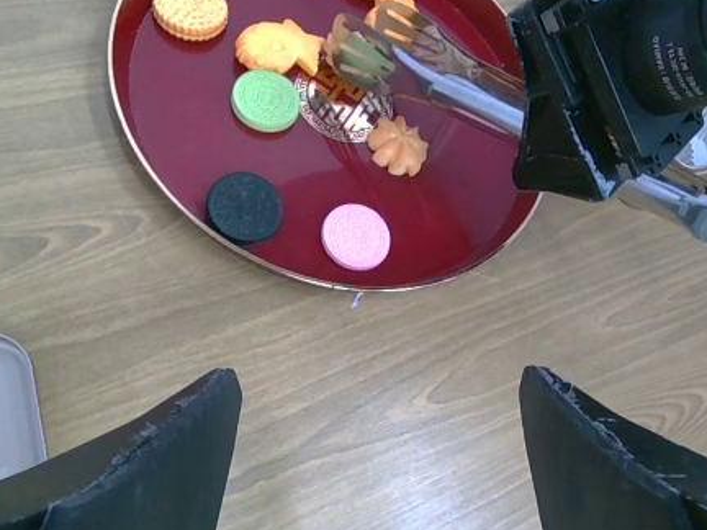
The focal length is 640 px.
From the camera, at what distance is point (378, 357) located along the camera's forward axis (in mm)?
383

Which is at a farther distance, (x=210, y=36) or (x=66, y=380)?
(x=210, y=36)

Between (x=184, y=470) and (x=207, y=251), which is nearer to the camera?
(x=184, y=470)

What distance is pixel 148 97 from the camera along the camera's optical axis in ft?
1.325

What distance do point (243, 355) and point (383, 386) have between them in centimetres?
8.4

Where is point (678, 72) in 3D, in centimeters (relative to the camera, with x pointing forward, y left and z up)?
(26.0, -13.4, 7.9)

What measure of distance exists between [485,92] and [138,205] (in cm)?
21.1

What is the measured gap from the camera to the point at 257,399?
0.353 meters

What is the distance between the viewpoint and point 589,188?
319mm

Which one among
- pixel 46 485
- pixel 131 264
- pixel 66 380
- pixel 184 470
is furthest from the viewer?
pixel 131 264

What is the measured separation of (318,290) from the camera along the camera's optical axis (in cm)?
39.0

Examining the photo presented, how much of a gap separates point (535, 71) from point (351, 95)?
0.557ft

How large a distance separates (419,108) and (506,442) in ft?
0.785

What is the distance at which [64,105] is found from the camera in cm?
39.0

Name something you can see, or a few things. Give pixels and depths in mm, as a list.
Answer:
- cookies [274, 43]: 433 mm
- dark-red plate [185, 156]: 396 mm

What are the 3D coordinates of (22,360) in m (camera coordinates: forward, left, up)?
(0.326, 0.167, -0.049)

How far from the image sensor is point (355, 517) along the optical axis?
34.2 centimetres

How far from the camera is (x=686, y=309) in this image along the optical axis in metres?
0.469
